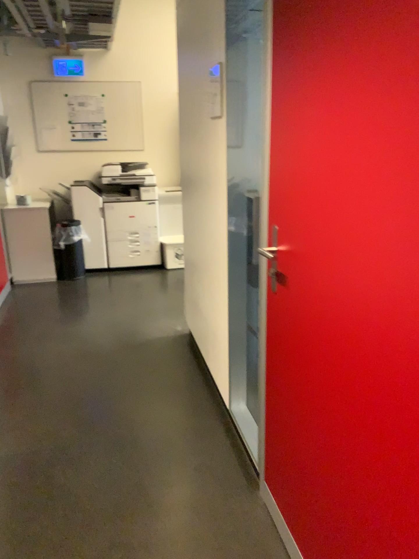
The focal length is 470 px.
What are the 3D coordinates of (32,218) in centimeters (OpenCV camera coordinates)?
(-174, -55, 463)

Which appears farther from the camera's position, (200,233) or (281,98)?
(200,233)

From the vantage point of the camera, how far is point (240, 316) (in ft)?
7.46

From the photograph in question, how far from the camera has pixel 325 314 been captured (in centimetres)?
121

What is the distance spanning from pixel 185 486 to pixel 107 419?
0.65m

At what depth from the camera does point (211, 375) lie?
8.88 feet

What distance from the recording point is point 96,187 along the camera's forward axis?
4992 mm

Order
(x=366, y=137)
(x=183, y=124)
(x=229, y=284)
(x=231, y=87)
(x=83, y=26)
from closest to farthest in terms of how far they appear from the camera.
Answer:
(x=366, y=137)
(x=231, y=87)
(x=229, y=284)
(x=183, y=124)
(x=83, y=26)

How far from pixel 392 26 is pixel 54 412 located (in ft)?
7.71

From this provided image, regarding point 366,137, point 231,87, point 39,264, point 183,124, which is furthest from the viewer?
point 39,264

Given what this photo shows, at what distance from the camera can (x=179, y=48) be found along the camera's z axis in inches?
106

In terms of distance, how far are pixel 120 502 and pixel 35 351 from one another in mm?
1637

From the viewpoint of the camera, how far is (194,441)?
226cm

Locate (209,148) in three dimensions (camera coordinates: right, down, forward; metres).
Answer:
(0.01, -0.71, 2.64)

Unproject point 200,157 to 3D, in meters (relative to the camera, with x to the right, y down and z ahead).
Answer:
(-0.05, -0.68, 2.73)

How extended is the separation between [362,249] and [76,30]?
3.89 metres

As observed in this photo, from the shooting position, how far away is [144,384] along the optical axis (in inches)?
110

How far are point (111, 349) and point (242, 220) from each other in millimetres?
1610

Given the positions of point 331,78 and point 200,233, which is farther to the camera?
point 200,233

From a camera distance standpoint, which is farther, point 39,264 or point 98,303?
point 39,264

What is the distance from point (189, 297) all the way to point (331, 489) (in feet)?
7.07

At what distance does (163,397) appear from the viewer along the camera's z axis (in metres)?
2.64

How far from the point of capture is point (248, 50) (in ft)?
6.19
